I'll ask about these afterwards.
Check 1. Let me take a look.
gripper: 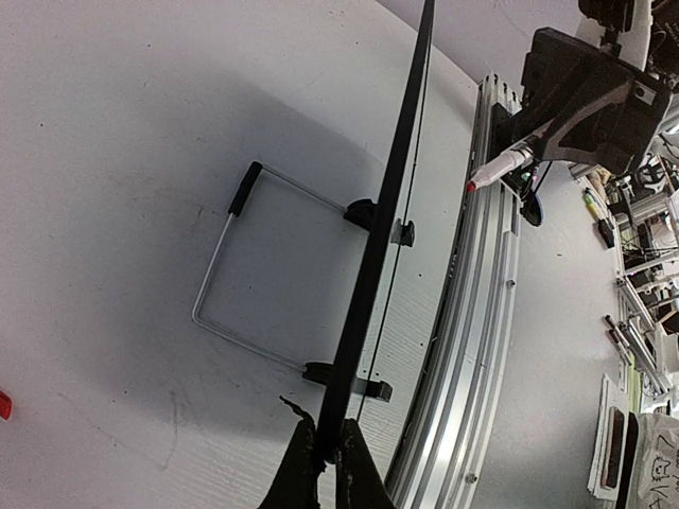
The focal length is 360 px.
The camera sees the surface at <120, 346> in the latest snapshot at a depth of nine inches.
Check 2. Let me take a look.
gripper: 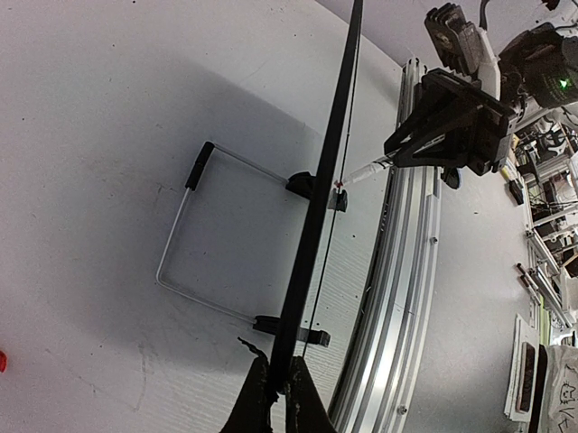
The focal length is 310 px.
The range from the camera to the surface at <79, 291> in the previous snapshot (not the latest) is eight inches.
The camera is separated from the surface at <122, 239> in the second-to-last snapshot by ten inches.
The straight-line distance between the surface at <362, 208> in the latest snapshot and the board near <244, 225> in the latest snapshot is seven inches.
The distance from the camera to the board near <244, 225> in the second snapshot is twelve inches.
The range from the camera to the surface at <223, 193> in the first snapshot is twelve inches.
